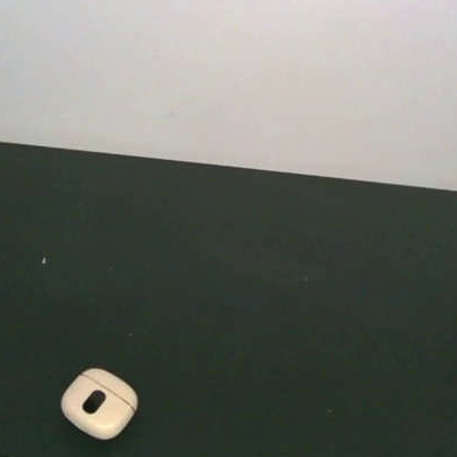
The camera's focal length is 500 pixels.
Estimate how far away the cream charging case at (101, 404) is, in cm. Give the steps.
Actual size ≈ 5.2 cm
Edge pixels: (72, 383), (126, 423)
Size in pixels = sqrt((126 - 72)^2 + (423 - 383)^2) = 67 px
Distance from the camera = focal length * actual size / size in pixels = 500 * 5.2 / 67 = 38.8 cm
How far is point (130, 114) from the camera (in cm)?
62.0
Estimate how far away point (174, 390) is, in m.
0.414
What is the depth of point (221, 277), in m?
0.513
